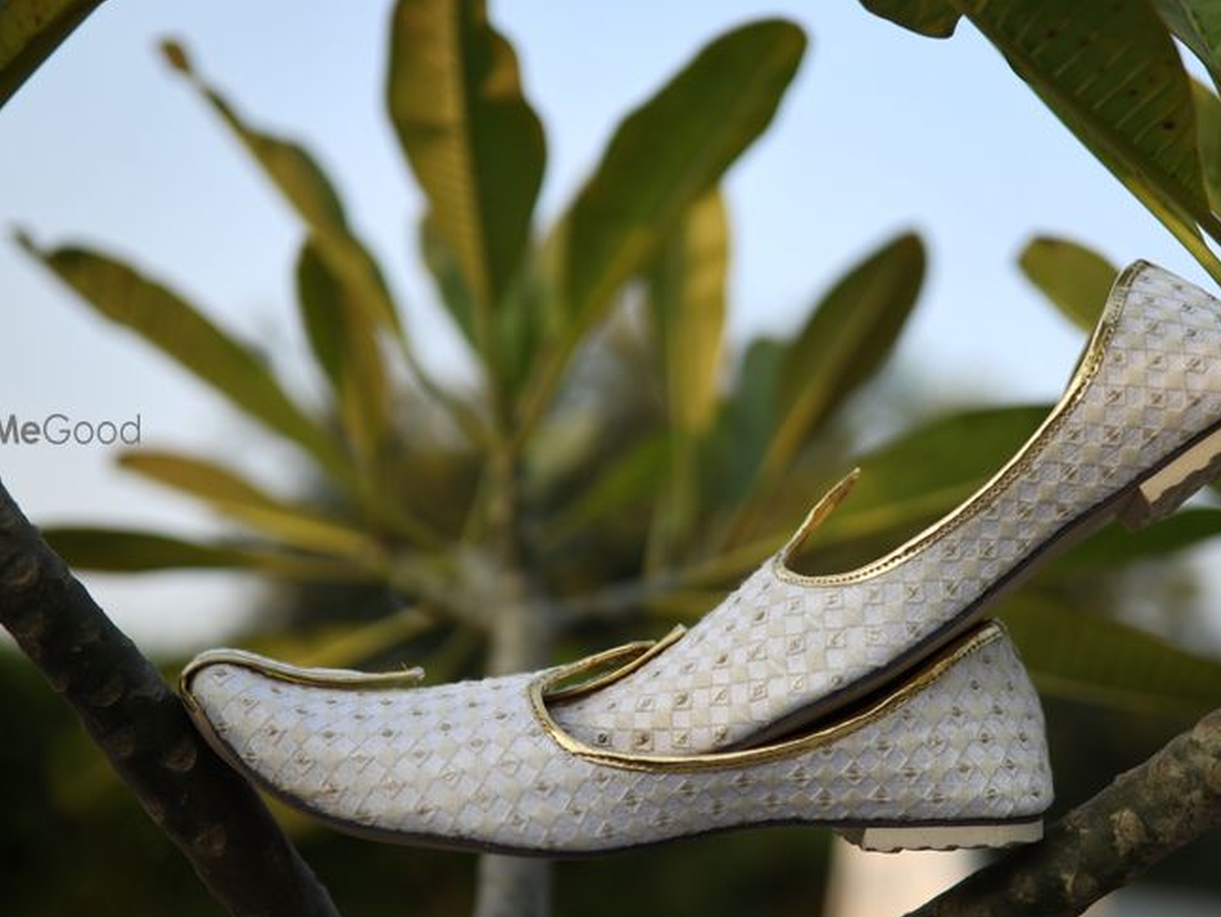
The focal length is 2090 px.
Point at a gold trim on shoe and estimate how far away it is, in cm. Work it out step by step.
Pixel: (768, 749)
Endpoints: (556, 742), (1002, 636)
Size in the image = √((1002 - 556)² + (742 - 636)²) = 458 px
Physical size ≈ 15.5 cm
Depth = focal length × physical size / size in the image = 2090 × 15.5 / 458 = 70.7 cm
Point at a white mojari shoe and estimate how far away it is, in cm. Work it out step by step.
Pixel: (626, 798)
Endpoints: (203, 730), (1049, 768)
Size in the image = √((1049 - 203)² + (768 - 730)²) = 847 px
Physical size ≈ 28.1 cm
Depth = focal length × physical size / size in the image = 2090 × 28.1 / 847 = 69.3 cm
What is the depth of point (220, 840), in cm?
67.5
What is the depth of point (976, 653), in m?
0.73
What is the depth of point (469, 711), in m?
0.70
